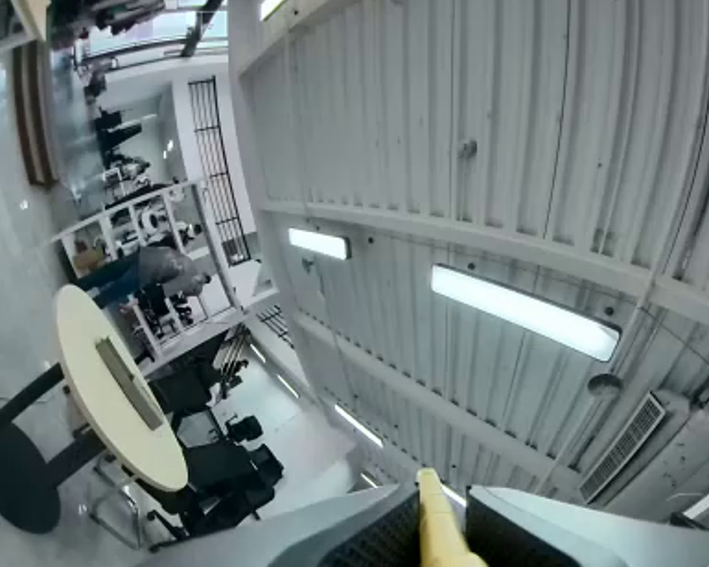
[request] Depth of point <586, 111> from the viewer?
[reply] Maybe 1.07 m.
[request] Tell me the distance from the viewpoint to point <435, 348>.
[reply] Roughly 2.65 m from the viewpoint.
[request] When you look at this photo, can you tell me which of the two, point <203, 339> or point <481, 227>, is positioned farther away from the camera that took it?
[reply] Probably point <203, 339>.
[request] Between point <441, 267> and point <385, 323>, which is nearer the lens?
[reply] Point <441, 267> is nearer.
